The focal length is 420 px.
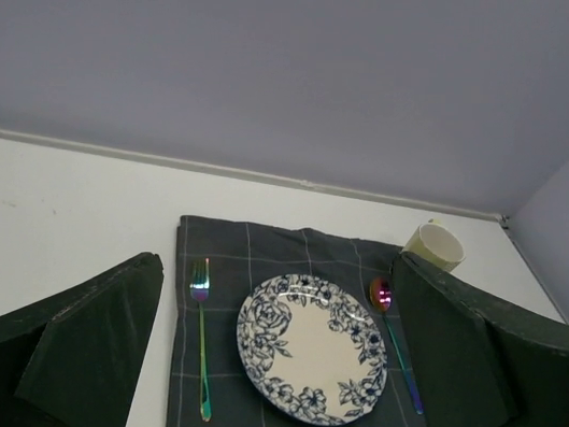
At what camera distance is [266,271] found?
624 mm

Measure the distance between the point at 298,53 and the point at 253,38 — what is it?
0.242 feet

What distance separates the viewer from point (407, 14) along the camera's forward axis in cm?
62.2

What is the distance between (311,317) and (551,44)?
0.605m

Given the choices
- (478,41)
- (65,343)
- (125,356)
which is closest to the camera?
(65,343)

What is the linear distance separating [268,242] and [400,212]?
33.9 cm

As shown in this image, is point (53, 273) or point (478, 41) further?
point (478, 41)

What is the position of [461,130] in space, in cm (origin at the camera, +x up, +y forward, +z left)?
(16.1, 80.7, -34.5)

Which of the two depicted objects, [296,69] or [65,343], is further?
[296,69]

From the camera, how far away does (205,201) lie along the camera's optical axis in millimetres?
695

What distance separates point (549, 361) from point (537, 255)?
1.045 metres

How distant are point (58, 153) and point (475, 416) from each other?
709mm

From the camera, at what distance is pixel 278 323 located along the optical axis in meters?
0.568

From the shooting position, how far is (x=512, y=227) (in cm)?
102.2

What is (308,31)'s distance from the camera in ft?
2.041

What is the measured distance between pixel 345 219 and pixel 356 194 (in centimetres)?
10.5

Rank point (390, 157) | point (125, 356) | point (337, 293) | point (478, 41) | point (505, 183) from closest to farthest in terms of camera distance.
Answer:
point (125, 356) → point (337, 293) → point (478, 41) → point (390, 157) → point (505, 183)

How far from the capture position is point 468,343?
0.087 m

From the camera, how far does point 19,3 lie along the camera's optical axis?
0.545 meters

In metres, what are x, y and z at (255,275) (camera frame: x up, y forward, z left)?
(-0.090, 0.611, 0.042)

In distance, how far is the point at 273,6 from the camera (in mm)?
589

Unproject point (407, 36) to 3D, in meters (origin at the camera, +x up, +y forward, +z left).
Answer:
(0.277, 0.648, -0.191)
